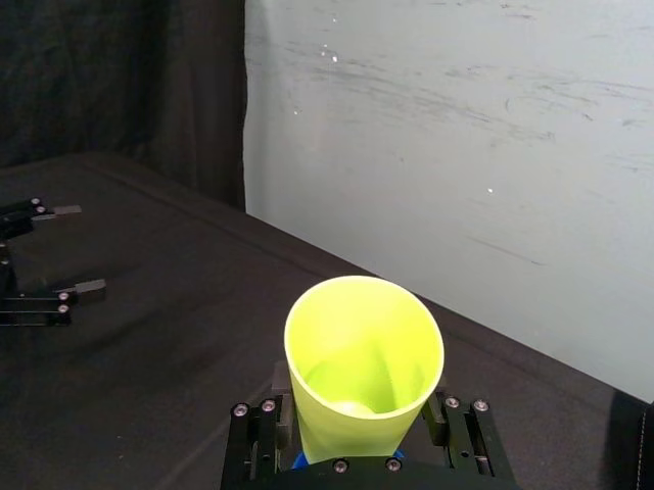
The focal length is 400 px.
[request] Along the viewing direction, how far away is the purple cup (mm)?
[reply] I can't answer that: there isn't a purple cup in the photo.
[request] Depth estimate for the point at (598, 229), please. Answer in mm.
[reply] Its depth is about 548 millimeters.
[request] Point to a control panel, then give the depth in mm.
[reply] I can't find the control panel in this picture.
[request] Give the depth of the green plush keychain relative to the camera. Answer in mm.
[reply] This photo doesn't show any green plush keychain.
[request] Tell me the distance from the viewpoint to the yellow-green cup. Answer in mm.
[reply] 186 millimeters, roughly.
